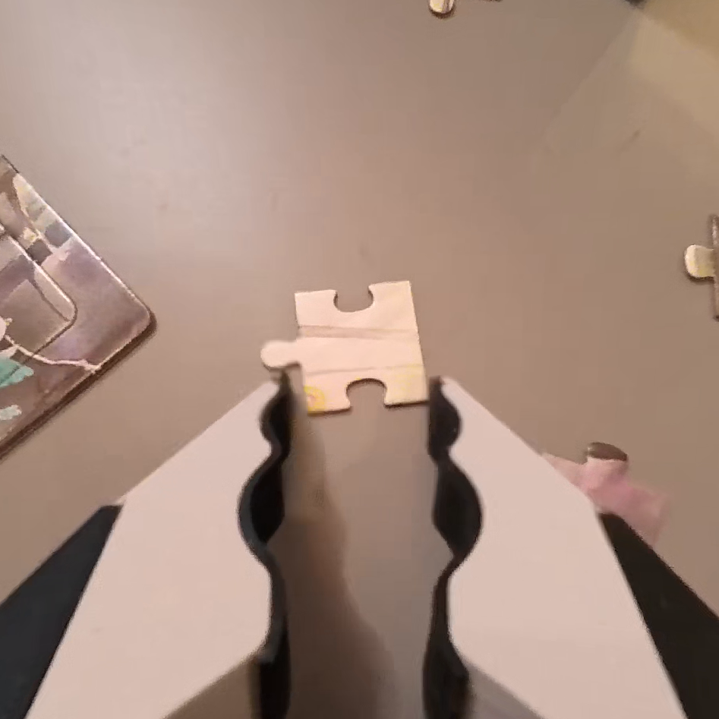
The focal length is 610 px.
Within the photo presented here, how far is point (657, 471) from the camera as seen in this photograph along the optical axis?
0.484ft

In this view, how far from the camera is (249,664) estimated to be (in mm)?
65

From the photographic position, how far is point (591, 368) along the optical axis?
0.158m

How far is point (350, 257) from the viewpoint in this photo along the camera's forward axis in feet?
0.563

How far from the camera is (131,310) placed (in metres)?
0.166

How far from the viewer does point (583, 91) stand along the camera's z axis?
192 mm

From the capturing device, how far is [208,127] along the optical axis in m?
0.188

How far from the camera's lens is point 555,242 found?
0.567 ft
